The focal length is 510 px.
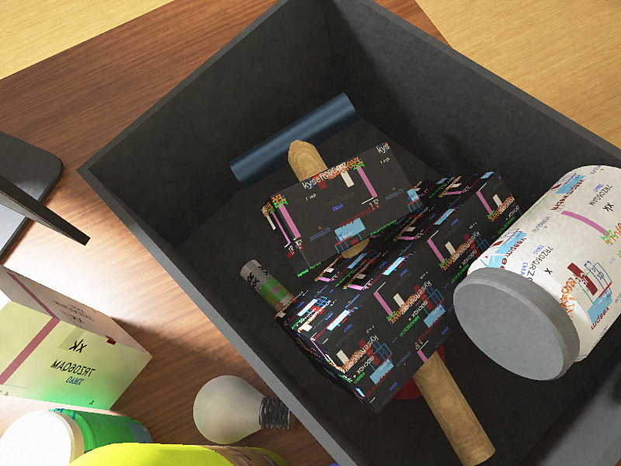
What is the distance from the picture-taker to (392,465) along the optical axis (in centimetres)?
42.3

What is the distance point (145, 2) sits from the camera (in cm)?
174.4

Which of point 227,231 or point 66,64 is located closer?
point 227,231

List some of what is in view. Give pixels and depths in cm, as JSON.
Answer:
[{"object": "jar", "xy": [549, 279], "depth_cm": 26.4}, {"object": "box", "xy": [340, 207], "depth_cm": 33.7}, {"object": "bulb", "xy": [237, 410], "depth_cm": 41.4}, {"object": "battery", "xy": [266, 285], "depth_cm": 48.1}]

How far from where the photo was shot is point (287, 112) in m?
0.522

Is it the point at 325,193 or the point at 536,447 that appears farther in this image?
the point at 536,447

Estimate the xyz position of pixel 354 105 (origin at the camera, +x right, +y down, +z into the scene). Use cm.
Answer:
(4.8, -14.0, 55.5)

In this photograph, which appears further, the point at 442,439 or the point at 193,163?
the point at 193,163

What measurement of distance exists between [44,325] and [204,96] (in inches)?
8.42

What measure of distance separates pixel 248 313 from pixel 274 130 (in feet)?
0.618

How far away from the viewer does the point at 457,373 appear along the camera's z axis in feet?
1.454

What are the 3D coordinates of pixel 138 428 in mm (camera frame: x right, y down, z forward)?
(-152, 172, 448)

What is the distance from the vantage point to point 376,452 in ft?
1.406

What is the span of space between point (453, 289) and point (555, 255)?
77 millimetres

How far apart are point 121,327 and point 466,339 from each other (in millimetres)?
336

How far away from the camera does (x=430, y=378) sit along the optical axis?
0.357 meters

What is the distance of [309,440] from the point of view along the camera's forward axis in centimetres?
44.3

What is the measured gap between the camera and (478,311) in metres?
0.296
